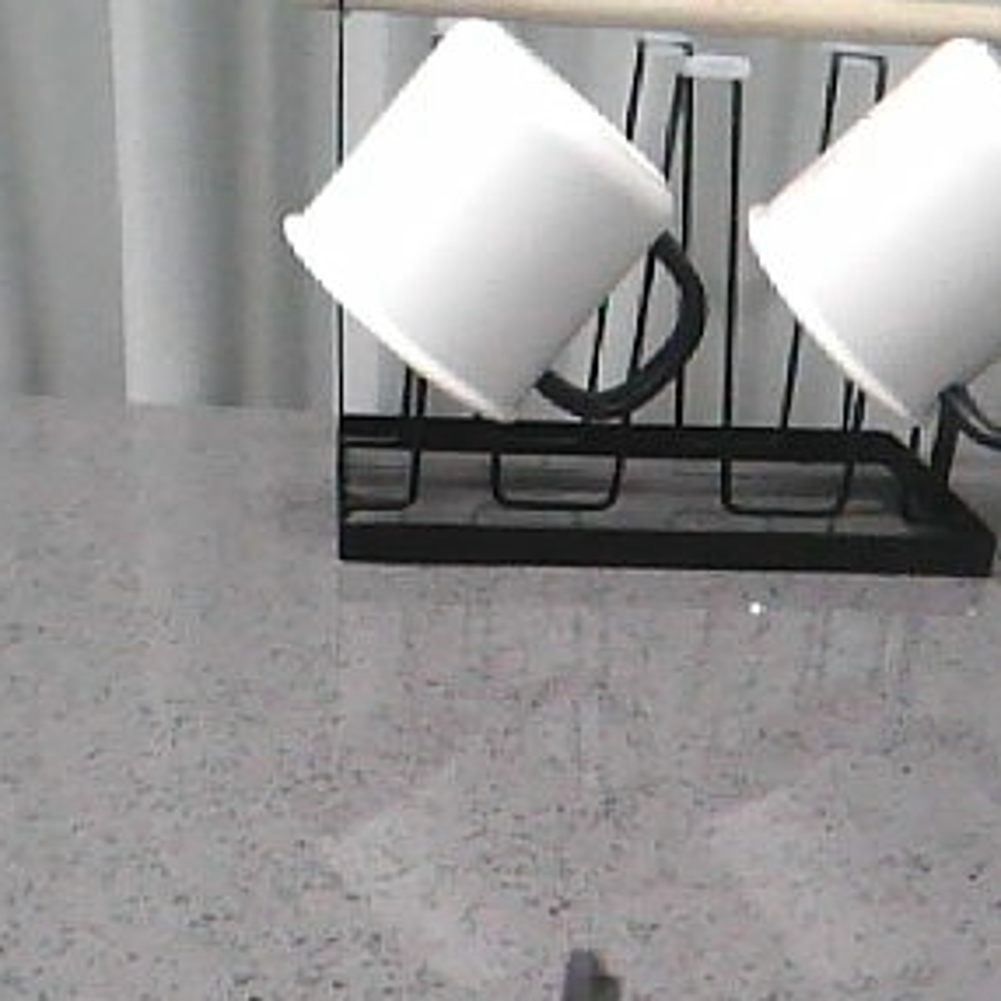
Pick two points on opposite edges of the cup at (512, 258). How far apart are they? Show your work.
True size: about 8.8 cm
Edge pixels: (418, 372), (617, 133)
Size in the image = sqrt((617 - 418)^2 + (372 - 133)^2) = 311 px
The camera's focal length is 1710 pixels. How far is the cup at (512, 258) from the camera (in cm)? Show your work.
Depth = focal length * true size / size in the image = 1710 * 8.8 / 311 = 48.4 cm
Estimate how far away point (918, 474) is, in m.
0.650
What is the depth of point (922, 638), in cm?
53.9
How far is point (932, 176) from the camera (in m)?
0.507
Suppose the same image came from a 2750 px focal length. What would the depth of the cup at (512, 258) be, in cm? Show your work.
Depth = focal length * true size / size in the image = 2750 * 8.8 / 311 = 77.8 cm
